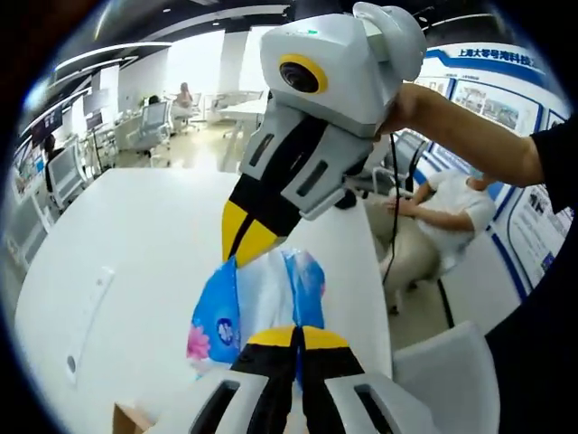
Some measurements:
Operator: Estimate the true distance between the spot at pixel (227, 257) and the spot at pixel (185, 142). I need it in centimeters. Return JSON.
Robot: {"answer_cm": 368.6}
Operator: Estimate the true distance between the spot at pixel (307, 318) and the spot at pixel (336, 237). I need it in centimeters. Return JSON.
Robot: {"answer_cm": 34.0}
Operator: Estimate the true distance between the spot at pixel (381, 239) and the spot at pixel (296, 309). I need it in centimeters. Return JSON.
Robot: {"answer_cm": 93.4}
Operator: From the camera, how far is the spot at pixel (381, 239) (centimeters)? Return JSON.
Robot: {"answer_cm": 94.9}
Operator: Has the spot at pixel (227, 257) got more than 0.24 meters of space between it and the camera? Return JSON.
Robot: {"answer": false}
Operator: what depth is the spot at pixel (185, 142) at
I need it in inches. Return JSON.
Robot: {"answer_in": 106.1}
